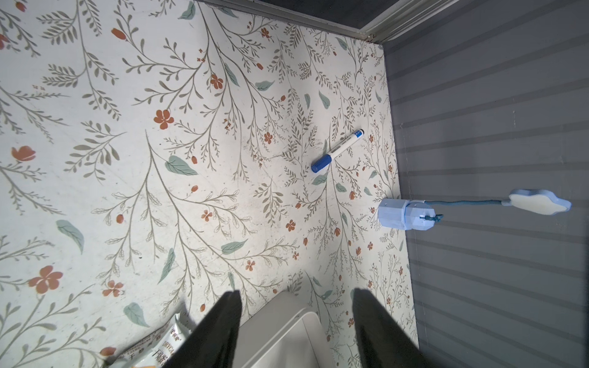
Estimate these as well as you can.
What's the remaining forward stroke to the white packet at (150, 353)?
About 46 mm.

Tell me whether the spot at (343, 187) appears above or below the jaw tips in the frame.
The spot at (343, 187) appears above the jaw tips in the frame.

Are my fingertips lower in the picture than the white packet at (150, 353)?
No.

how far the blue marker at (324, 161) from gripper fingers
I'd put it at 264 mm.

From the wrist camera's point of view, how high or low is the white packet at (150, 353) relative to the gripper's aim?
Nudge it 138 mm down.

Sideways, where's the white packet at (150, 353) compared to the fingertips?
138 mm left.

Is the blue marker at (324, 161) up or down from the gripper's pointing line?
Move the gripper down.

